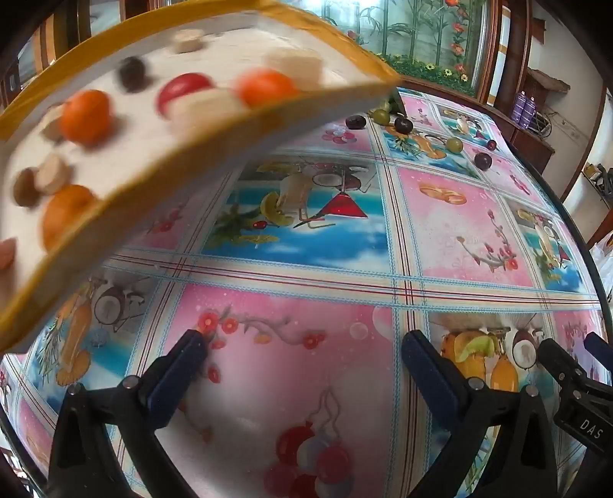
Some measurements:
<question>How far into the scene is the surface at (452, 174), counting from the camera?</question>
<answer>The z-distance from the camera to the surface at (452, 174) is 8.3in.</answer>
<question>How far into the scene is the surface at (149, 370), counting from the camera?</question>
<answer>The z-distance from the camera to the surface at (149, 370) is 2.7in.</answer>
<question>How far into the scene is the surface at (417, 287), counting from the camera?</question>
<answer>The z-distance from the camera to the surface at (417, 287) is 5.2in.</answer>
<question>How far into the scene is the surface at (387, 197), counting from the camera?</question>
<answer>The z-distance from the camera to the surface at (387, 197) is 7.1in.</answer>
